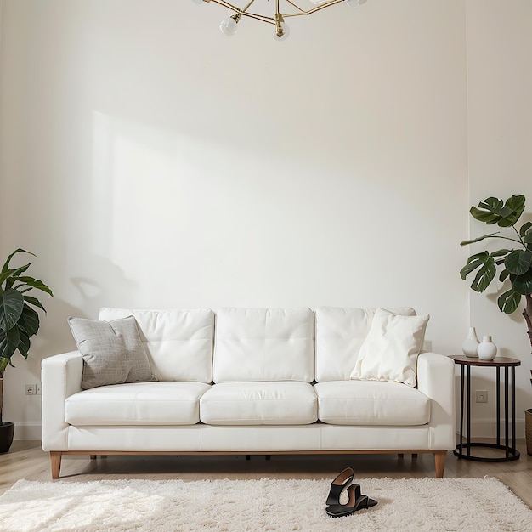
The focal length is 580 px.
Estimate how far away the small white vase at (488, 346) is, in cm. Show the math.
Edge pixels: (487, 335), (487, 361)
Actual size: about 16.5 cm
Apparent size = 361 - 335 = 26 px
Distance = focal length * actual size / apparent size = 580 * 16.5 / 26 = 368.1 cm
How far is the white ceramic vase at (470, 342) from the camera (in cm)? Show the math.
Edge pixels: (473, 326), (469, 357)
Actual size: about 20.9 cm
Apparent size = sqrt((473 - 469)^2 + (357 - 326)^2) = 31 px
Distance = focal length * actual size / apparent size = 580 * 20.9 / 31 = 391.0 cm
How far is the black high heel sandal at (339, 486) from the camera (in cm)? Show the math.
Edge pixels: (349, 467), (328, 505)
Actual size: about 20.9 cm
Apparent size = sqrt((349 - 328)^2 + (505 - 467)^2) = 43 px
Distance = focal length * actual size / apparent size = 580 * 20.9 / 43 = 281.9 cm
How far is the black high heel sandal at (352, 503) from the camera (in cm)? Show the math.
Edge pixels: (328, 515), (360, 485)
Actual size: about 20.2 cm
Apparent size = sqrt((360 - 328)^2 + (515 - 485)^2) = 44 px
Distance = focal length * actual size / apparent size = 580 * 20.2 / 44 = 266.3 cm
